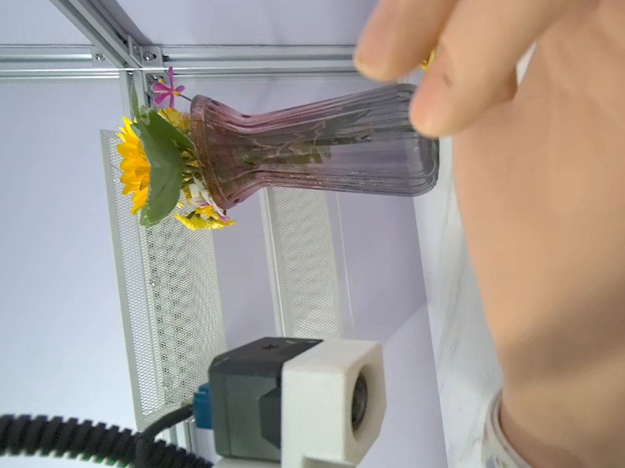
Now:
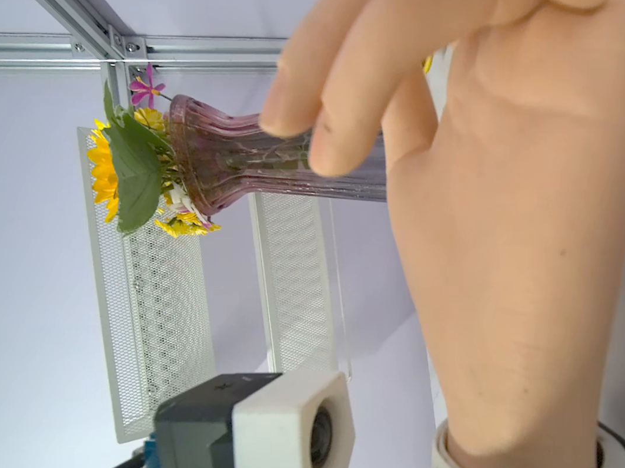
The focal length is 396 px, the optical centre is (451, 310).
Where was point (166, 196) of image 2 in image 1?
[186, 190]
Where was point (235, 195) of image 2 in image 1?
[250, 189]
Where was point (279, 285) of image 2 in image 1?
[290, 278]
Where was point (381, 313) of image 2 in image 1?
[388, 310]
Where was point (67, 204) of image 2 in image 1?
[87, 206]
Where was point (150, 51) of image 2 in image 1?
[166, 60]
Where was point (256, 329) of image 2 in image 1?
[266, 323]
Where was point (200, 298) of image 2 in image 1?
[213, 294]
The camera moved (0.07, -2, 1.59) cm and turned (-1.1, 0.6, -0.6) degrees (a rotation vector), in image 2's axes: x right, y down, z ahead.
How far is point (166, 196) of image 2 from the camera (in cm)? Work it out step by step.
Match in image 1: (186, 190)
Lens distortion: small, but non-square pixels can throw off triangulation
Estimated depth ≈ 34.5 cm
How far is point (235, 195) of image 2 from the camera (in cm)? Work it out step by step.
Match in image 1: (250, 189)
Lens distortion: small, but non-square pixels can throw off triangulation
Estimated depth ≈ 36.9 cm
